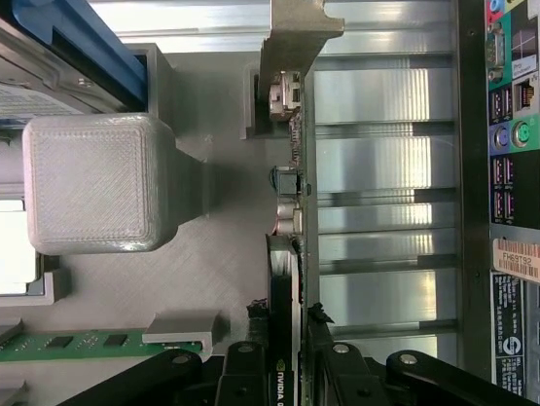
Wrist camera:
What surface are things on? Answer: They are on a flat grey surface.
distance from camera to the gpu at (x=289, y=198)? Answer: ~148 millimetres.
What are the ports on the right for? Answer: Plugging in cables and devices
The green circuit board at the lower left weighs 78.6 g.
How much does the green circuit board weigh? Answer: The green circuit board weighs 78.6 g.
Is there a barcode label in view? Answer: Yes, there is a barcode label on the right.
